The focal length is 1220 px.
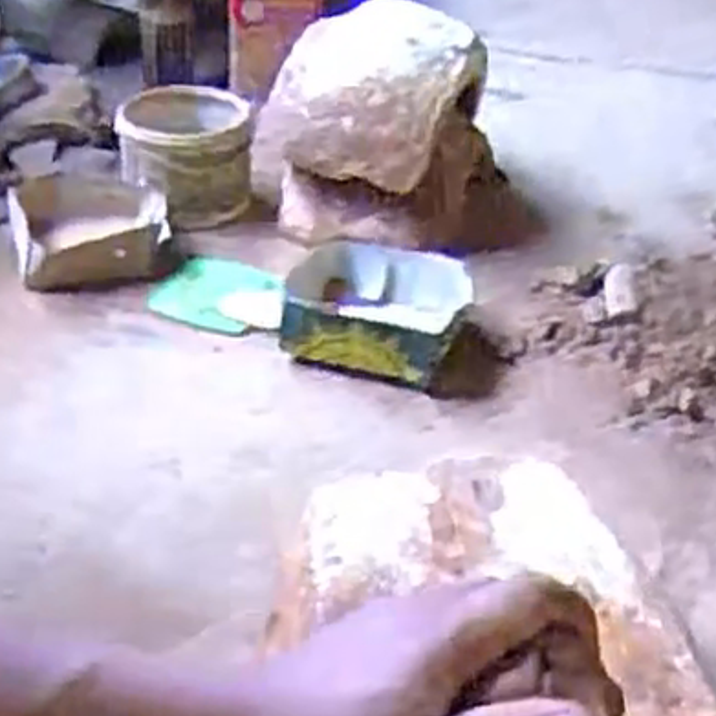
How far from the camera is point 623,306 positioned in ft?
4.625

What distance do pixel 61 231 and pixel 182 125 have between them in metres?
0.205

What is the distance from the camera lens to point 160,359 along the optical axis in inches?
52.82

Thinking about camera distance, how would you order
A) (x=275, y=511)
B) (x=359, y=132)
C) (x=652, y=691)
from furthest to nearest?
(x=359, y=132)
(x=275, y=511)
(x=652, y=691)

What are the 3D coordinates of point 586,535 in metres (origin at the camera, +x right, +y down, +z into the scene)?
(0.110, 0.085, 0.592)

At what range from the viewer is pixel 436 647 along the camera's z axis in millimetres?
437

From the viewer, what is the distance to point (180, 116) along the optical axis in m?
1.551

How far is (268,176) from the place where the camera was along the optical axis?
152.0 centimetres

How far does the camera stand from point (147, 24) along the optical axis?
6.146 feet

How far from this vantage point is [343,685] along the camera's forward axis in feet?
1.432

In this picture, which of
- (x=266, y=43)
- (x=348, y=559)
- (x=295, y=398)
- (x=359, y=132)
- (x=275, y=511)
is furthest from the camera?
(x=266, y=43)

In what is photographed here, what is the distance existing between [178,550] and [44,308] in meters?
0.382

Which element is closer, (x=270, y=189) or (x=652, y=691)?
(x=652, y=691)

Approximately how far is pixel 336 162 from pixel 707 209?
0.583m

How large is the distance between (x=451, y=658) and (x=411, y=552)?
13.6cm

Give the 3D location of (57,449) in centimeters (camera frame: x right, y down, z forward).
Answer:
(-30.2, 9.1, 123.9)

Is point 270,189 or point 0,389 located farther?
point 270,189

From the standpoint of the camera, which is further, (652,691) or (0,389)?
(0,389)

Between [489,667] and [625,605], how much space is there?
0.140 m

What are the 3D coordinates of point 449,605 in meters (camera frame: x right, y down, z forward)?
(0.033, 0.089, 0.451)

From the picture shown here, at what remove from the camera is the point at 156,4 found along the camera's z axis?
1829mm

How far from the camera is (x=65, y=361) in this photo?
52.49 inches

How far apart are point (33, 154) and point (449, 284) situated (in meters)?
0.594
